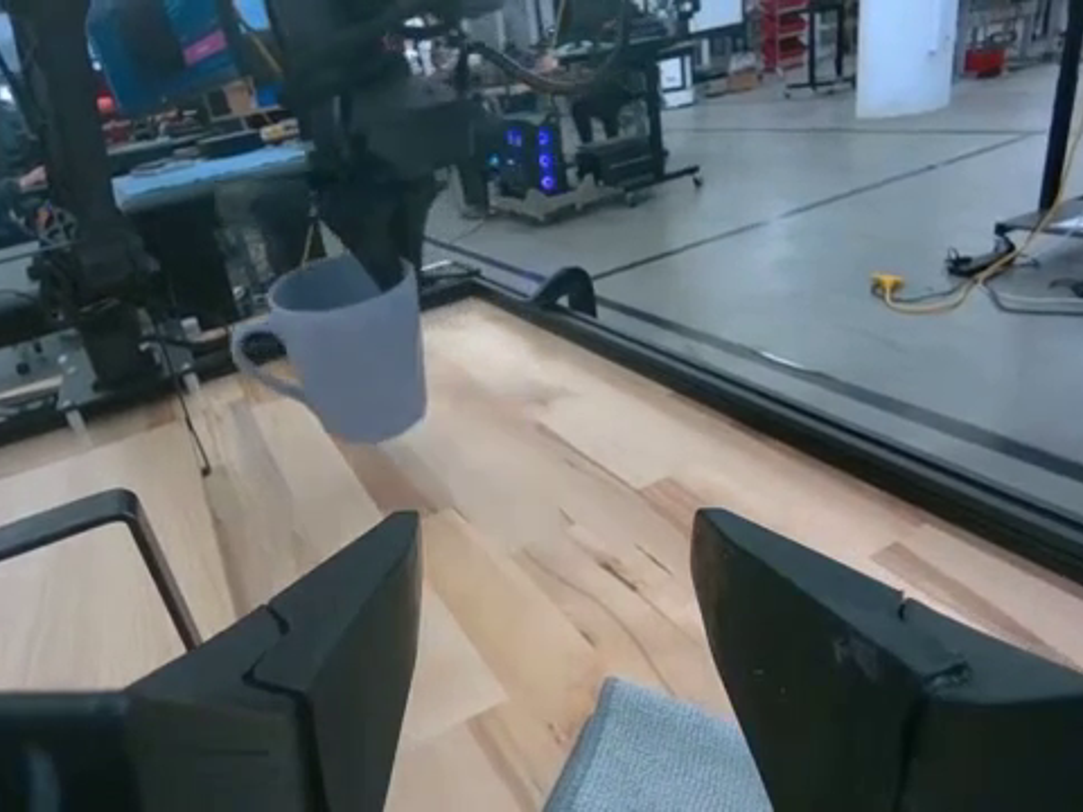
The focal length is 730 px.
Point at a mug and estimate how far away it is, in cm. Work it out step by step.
Position in the image: (355, 341)
Endpoints: (320, 260), (334, 433)
Apparent size = sqrt((334 - 320)**2 + (433 - 260)**2) = 174 px
Physical size ~ 11.2 cm
Depth = focal length * physical size / apparent size = 730 * 11.2 / 174 = 47.0 cm
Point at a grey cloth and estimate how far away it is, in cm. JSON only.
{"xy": [653, 756], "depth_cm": 24.9}
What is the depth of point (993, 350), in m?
2.449
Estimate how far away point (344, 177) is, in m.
0.419
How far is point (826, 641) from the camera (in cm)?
7.1
